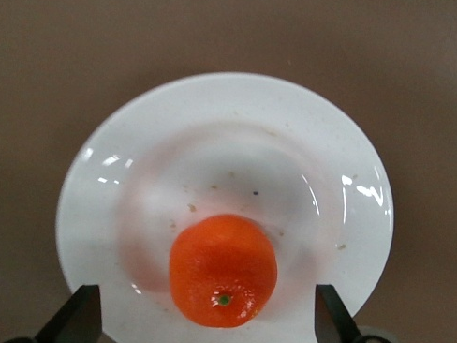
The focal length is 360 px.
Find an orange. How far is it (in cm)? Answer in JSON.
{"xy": [223, 260], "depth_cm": 22.0}
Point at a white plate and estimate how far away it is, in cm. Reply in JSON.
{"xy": [252, 146], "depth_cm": 25.2}
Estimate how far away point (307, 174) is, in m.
0.26
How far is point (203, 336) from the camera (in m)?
0.29
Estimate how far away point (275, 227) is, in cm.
27.5
